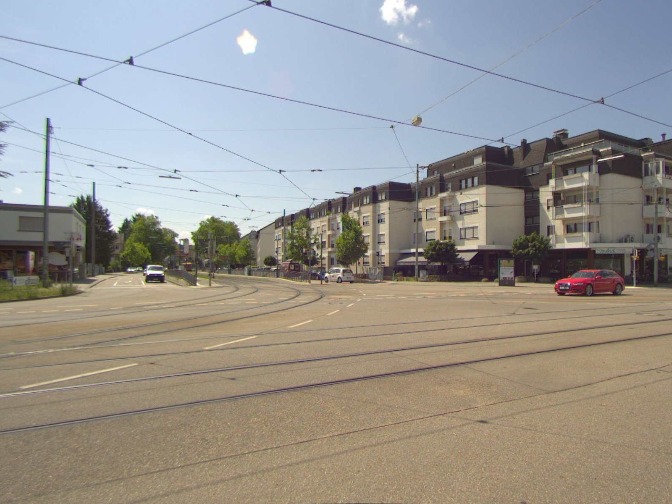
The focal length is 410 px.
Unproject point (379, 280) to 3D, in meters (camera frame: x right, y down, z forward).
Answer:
(4.49, 2.83, 42.19)

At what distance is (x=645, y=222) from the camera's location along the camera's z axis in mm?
41032

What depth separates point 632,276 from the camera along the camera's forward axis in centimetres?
3792

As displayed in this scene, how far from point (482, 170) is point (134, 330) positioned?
41.2m

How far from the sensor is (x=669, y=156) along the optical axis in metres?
40.3

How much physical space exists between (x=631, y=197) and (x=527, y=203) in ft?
32.6

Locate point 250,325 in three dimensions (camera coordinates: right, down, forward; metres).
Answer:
(-2.17, 1.80, 10.73)

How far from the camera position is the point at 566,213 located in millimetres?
39402

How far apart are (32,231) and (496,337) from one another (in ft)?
150

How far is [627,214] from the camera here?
38.8 metres

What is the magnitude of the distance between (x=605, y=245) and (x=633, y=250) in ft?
8.42

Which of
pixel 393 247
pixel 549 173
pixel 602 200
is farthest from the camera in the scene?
pixel 393 247

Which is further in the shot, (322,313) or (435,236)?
(435,236)

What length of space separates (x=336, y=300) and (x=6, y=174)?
26.5 meters

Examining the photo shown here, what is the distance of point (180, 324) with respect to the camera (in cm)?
1091

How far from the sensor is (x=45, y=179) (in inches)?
1215

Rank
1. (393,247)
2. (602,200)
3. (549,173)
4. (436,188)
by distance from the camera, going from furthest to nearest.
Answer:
(393,247)
(436,188)
(549,173)
(602,200)

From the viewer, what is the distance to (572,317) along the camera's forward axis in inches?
456

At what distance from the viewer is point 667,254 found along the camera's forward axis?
4200cm

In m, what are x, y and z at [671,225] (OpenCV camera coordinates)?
(36.44, -2.79, 42.57)

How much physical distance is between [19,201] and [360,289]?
34885mm

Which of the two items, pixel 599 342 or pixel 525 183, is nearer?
pixel 599 342

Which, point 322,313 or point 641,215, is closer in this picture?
point 322,313
